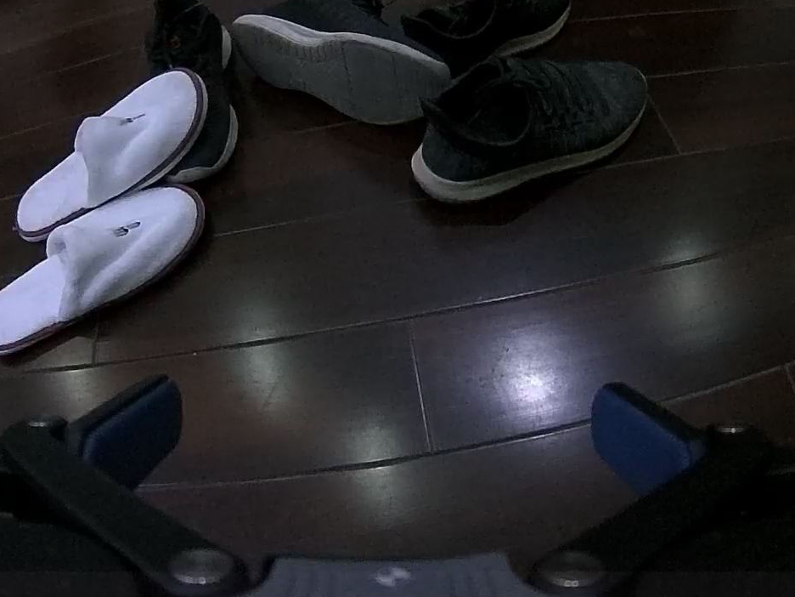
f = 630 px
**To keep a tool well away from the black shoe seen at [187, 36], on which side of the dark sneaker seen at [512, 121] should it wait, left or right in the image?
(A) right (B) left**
A

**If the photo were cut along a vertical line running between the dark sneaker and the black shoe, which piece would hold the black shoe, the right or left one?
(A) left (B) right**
A

